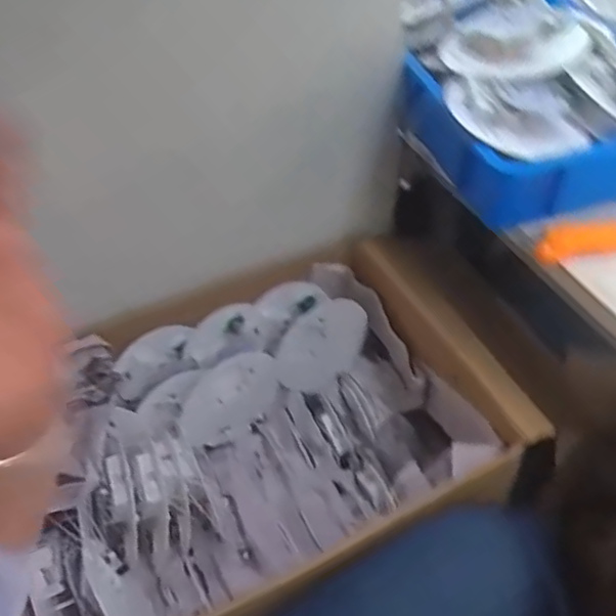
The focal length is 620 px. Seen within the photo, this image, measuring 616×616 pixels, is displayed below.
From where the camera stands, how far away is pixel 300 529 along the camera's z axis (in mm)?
799

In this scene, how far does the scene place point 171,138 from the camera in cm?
41.4

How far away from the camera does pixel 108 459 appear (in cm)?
69.4

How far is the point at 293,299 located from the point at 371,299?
121mm

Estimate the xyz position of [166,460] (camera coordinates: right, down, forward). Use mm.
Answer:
(-169, 182, 739)

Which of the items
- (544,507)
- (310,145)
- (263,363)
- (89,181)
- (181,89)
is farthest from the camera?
(544,507)

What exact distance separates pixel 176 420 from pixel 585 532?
0.634 meters

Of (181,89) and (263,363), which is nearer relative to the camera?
(181,89)

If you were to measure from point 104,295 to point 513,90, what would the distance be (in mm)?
504

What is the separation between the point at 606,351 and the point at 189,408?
1.951ft

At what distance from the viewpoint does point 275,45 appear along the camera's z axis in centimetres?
41.9

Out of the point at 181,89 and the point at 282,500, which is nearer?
the point at 181,89

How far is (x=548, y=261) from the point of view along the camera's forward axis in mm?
616

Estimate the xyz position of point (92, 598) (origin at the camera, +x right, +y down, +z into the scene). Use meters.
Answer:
(-0.208, 0.281, 0.602)

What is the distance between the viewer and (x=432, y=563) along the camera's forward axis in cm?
53.1

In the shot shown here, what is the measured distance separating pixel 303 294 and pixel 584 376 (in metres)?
0.432

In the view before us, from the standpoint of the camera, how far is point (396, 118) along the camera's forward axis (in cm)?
75.4

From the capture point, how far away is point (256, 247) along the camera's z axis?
79.8 cm

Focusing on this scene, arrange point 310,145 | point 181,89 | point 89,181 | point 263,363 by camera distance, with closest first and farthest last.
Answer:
point 181,89, point 89,181, point 310,145, point 263,363

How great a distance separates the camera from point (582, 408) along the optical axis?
3.083ft

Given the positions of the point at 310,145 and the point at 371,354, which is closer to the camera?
the point at 310,145

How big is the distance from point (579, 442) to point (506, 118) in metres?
0.567

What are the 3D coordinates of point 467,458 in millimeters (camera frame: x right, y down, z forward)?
(172, 164, 674)
